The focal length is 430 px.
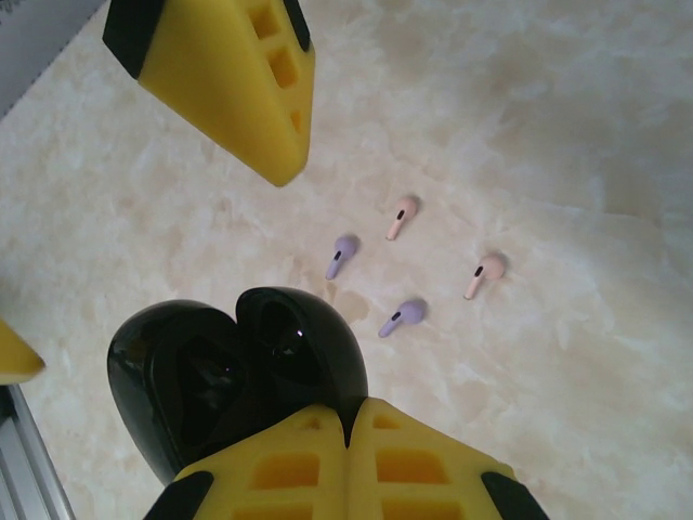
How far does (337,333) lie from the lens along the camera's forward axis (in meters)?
0.09

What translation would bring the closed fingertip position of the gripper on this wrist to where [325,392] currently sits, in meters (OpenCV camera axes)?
(-0.005, -0.010, -0.010)

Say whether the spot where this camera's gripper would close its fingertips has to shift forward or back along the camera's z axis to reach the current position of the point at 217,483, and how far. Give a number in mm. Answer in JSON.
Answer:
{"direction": "back", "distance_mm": 32}

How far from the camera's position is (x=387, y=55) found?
358 millimetres

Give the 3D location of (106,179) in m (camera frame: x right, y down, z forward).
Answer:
(-0.248, -0.088, 0.437)

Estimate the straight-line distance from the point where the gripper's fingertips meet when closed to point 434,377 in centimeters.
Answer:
19.6

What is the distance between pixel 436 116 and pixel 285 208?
0.14 m

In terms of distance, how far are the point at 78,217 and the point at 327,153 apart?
278 millimetres

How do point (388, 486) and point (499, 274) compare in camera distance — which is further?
point (499, 274)

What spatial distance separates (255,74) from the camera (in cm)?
10.9

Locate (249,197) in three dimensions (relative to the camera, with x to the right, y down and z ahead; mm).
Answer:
(-84, -58, 367)

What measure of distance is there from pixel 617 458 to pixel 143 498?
1.075ft

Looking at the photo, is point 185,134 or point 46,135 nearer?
point 185,134

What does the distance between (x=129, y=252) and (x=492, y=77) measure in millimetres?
349

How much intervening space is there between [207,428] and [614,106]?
0.32 metres

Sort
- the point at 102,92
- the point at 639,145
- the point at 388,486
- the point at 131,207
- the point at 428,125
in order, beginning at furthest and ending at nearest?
1. the point at 102,92
2. the point at 131,207
3. the point at 428,125
4. the point at 639,145
5. the point at 388,486

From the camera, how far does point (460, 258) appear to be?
0.29m

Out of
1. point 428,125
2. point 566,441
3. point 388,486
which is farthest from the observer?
point 428,125

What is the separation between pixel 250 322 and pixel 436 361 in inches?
8.28

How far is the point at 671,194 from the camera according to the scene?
0.26 meters

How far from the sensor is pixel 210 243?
1.209 ft

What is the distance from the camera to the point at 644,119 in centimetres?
27.5

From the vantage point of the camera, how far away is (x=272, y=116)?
11.4cm

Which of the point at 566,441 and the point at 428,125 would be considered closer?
the point at 566,441

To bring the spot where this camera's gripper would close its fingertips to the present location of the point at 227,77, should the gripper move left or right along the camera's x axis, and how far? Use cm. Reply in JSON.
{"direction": "left", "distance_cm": 3.2}

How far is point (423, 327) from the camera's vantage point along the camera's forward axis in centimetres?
28.8

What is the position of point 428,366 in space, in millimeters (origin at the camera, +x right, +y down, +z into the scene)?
(54, 67, 280)
